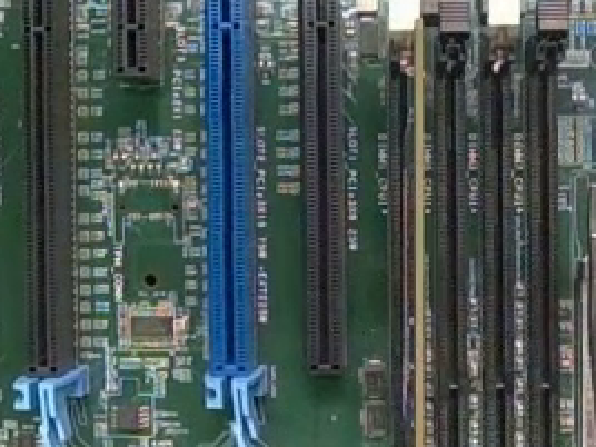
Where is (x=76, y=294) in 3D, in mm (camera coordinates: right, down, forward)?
(-50, 16, 205)

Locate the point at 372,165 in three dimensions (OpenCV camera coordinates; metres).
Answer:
(0.017, -0.013, 0.197)

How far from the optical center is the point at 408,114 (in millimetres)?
194

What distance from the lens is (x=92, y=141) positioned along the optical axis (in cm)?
20.4

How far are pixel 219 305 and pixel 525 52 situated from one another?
0.287 feet

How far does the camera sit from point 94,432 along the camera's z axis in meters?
0.205

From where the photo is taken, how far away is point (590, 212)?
7.50 inches

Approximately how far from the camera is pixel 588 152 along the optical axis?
192mm

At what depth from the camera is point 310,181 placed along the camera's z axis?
195 millimetres

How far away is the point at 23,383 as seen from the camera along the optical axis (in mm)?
193

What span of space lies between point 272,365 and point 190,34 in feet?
0.254

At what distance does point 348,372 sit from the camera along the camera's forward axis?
0.199m

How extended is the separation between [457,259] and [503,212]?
0.048 ft

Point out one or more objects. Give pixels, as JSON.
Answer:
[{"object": "ram", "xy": [421, 239]}]

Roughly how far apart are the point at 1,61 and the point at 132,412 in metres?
0.085
